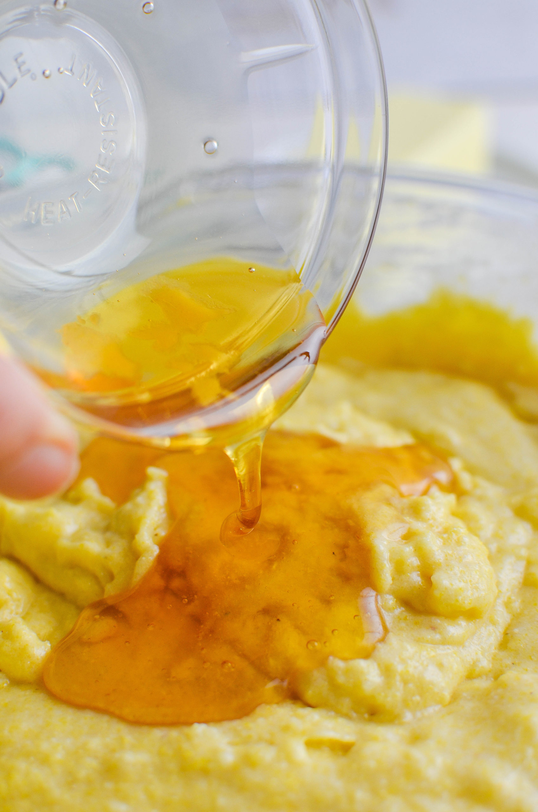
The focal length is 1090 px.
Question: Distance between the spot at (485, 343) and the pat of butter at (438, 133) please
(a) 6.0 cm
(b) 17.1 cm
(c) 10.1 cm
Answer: (c)

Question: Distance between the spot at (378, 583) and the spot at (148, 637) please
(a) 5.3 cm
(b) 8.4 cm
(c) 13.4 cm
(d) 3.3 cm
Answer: (a)

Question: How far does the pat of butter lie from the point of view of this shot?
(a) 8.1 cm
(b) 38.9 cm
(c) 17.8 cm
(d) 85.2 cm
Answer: (b)

